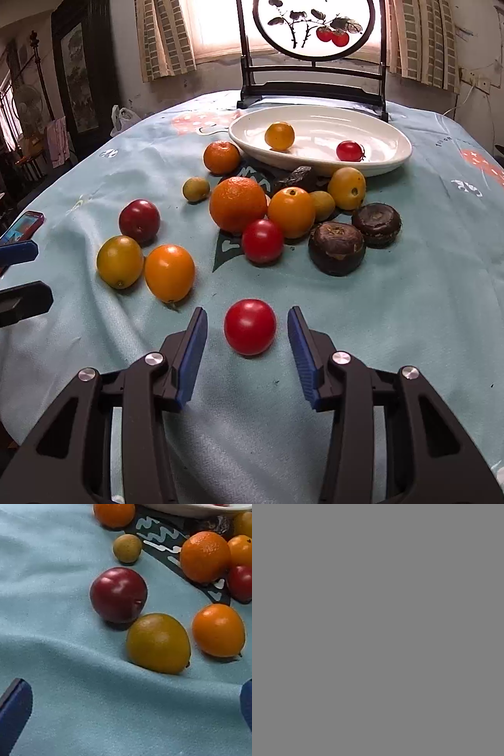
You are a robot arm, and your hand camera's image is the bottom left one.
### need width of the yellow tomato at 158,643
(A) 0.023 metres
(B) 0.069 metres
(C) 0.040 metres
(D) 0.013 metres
C

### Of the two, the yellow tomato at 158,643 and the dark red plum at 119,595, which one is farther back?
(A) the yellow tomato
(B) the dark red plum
B

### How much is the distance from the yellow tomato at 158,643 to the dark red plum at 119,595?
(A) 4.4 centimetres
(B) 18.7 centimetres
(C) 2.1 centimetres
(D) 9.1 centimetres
A

